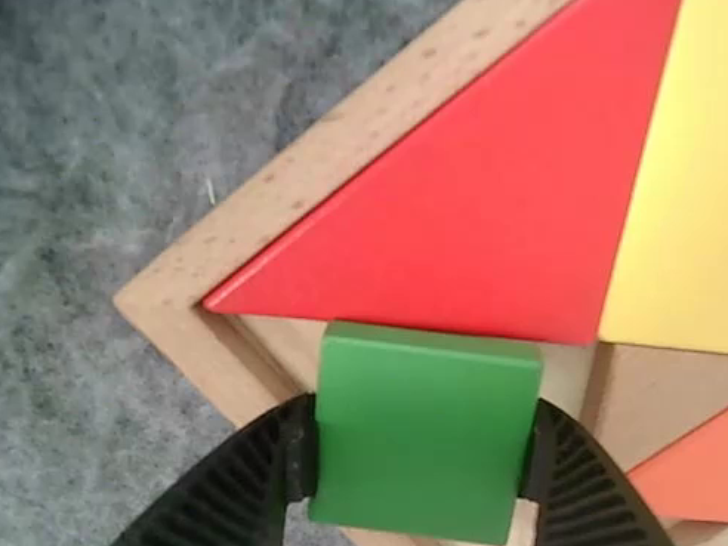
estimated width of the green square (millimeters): 36
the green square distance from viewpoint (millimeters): 114
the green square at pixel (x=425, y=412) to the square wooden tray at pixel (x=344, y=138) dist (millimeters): 49
